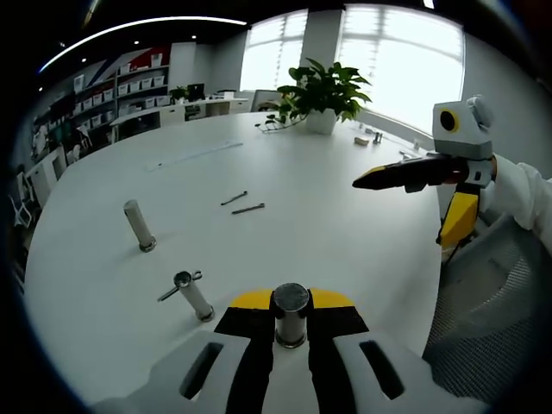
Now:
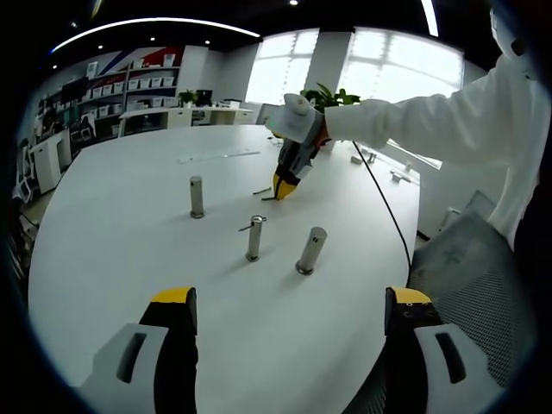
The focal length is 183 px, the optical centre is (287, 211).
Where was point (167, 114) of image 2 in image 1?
[159, 113]
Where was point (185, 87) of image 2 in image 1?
[175, 84]
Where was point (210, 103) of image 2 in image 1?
[203, 97]
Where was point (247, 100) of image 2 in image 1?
[242, 89]
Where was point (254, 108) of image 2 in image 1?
[249, 96]
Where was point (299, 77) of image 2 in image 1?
[292, 59]
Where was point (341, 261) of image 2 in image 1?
hidden
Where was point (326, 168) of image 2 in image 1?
[326, 154]
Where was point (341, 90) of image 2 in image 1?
[336, 63]
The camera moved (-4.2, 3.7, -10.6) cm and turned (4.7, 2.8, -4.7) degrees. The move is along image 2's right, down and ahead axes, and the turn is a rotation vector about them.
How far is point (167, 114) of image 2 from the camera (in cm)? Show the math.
Same point in image 1: (159, 113)
Lens distortion: too large to triangulate
Depth by eye ≈ 204.8 cm
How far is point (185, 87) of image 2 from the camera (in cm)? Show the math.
Same point in image 1: (175, 84)
Lens distortion: too large to triangulate
Depth by eye ≈ 372.2 cm
